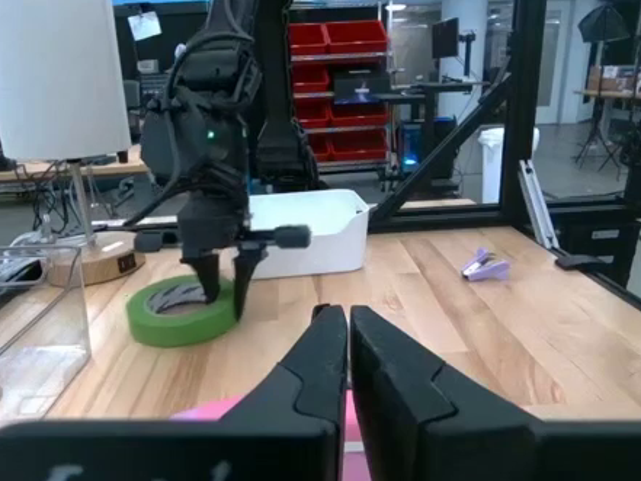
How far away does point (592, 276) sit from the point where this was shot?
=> 585 mm or so.
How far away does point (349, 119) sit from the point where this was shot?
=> 4503 mm or so.
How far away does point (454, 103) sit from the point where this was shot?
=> 4387 mm or so.
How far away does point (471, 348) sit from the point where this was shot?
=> 446 mm or so.
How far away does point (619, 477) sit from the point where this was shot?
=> 37 mm or so.
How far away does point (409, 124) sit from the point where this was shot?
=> 4463 mm or so.
